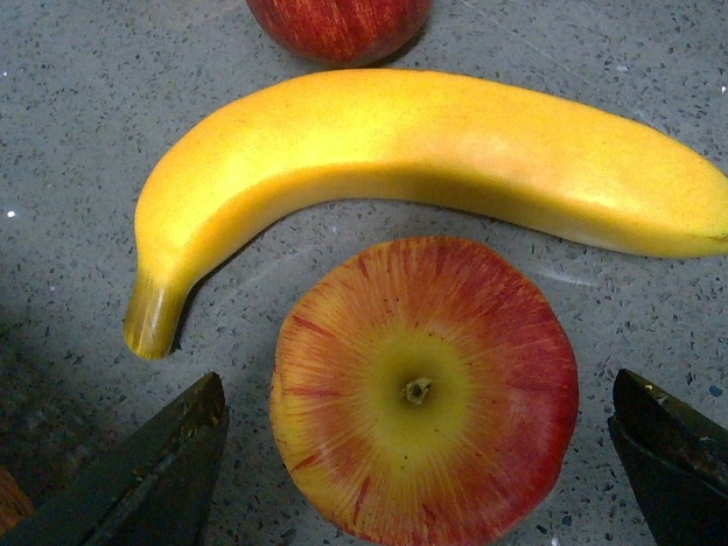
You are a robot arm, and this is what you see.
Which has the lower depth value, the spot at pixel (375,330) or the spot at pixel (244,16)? the spot at pixel (375,330)
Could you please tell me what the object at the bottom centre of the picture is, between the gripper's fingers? It is a red and yellow apple, which may be artificial.
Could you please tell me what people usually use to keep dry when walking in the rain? People usually use an umbrella or a raincoat to keep dry in the rain.
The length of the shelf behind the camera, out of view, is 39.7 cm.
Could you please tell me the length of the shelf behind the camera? The shelf behind the camera is 39.7 cm long.
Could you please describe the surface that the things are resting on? They are resting on a smooth grey surface with dark and light speckles.
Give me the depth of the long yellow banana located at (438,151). 134 mm
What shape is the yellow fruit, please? Long and curved.
